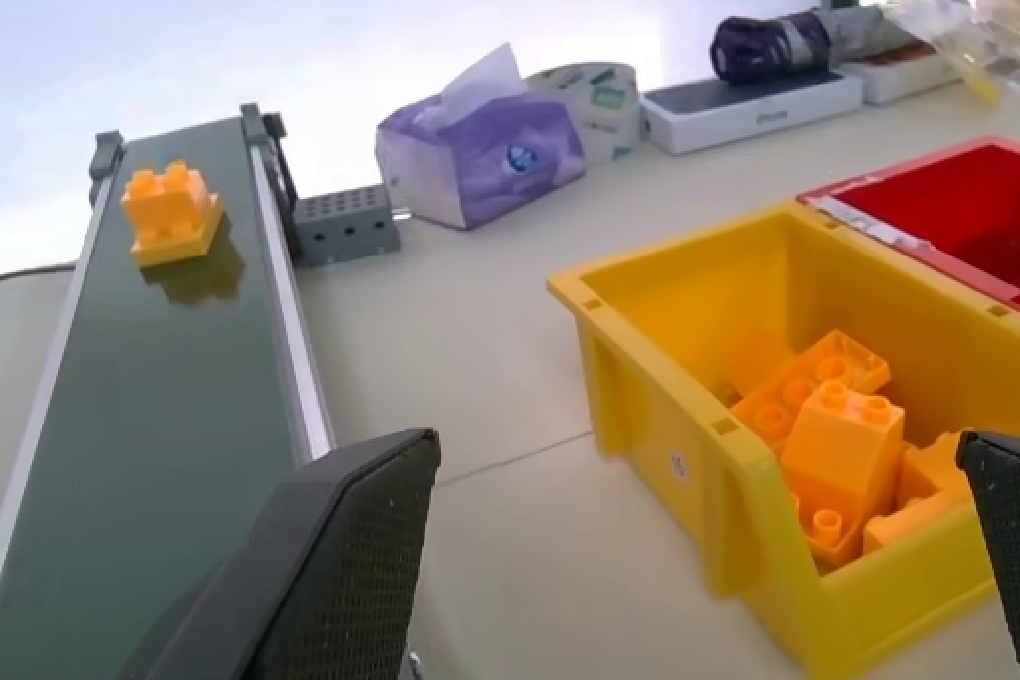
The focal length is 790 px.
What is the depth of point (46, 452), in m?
0.26
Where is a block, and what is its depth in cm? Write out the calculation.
Position in the image: (175, 213)
Opposite edges: (131, 221), (218, 202)
Apparent size = sqrt((218 - 131)^2 + (221 - 202)^2) = 89 px
Physical size ≈ 4.5 cm
Distance from the camera = focal length * physical size / apparent size = 790 * 4.5 / 89 = 39.9 cm
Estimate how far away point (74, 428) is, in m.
0.27
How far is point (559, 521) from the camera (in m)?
0.31
